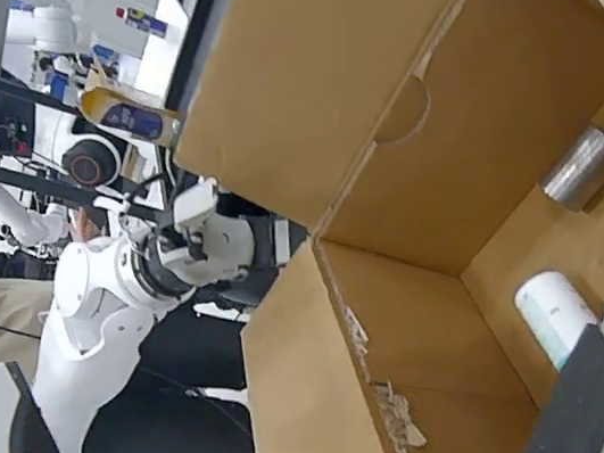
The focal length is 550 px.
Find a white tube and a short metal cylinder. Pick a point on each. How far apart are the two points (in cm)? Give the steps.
White tube: at (546, 298), depth: about 36.6 cm
Short metal cylinder: at (597, 153), depth: about 36.5 cm
Difference across the image: about 10.7 cm
Depth difference = 36.6 - 36.5 = 0.1 cm
Straight-line distance = sqrt(difference across the image^2 + depth difference^2) = sqrt(10.7^2 + 0.1^2) = 10.7 cm
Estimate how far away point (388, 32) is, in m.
0.34
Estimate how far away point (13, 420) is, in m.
0.10
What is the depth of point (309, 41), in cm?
34.0
